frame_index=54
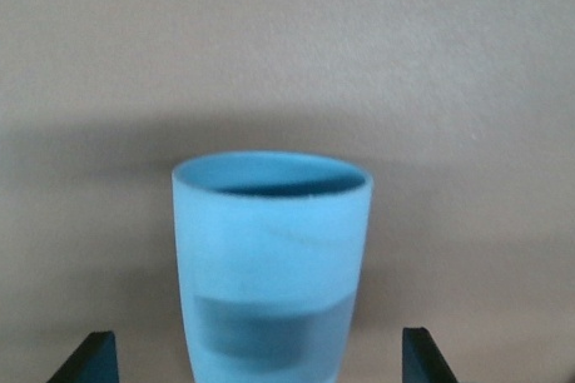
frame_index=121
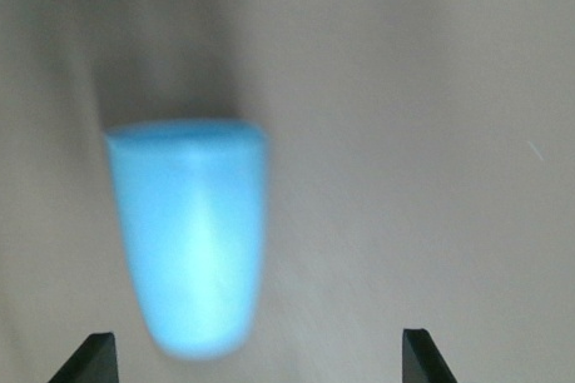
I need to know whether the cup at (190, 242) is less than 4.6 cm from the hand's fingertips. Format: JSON {"result": false}
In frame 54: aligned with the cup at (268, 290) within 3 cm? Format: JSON {"result": true}
